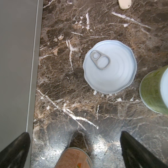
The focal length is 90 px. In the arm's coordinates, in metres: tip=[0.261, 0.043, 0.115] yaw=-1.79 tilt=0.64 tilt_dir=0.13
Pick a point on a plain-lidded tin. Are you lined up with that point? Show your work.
Plain-lidded tin: pixel (110, 66)
Going straight down, the gripper lands at: (86, 115)
Offset right in the image ≈ 0.044 m
Offset up in the image ≈ 0.078 m
Image right, in the arm's axes = (cos(yaw), sin(yaw)) = (cos(-1.79), sin(-1.79)) = (-0.217, -0.976)
Image up, in the arm's axes = (-sin(yaw), cos(yaw)) = (0.976, -0.217)
Move = offset right * image right + offset up * image up = 0.044 * (-0.217, -0.976) + 0.078 * (0.976, -0.217) = (0.067, -0.060) m
Goal = tip + move = (0.261, 0.043) + (0.067, -0.060) = (0.328, -0.017) m
Length of the move = sqrt(0.067^2 + (-0.060)^2) = 0.090 m
Lined up (within 0.02 m)? 0.090 >= 0.02, so no
